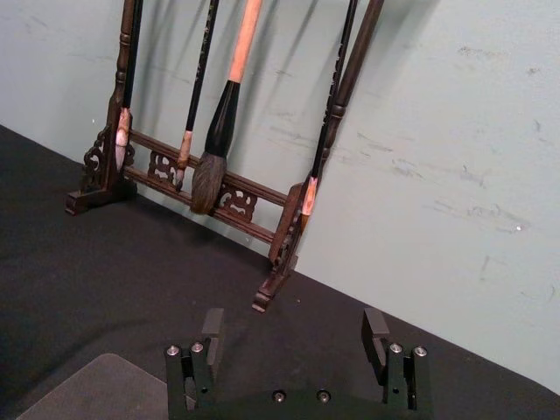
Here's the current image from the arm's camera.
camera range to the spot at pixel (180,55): 16.5 in
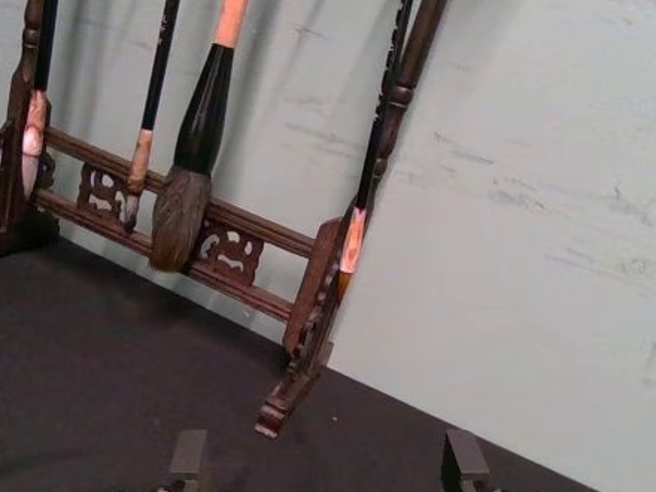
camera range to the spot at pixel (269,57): 15.4 in
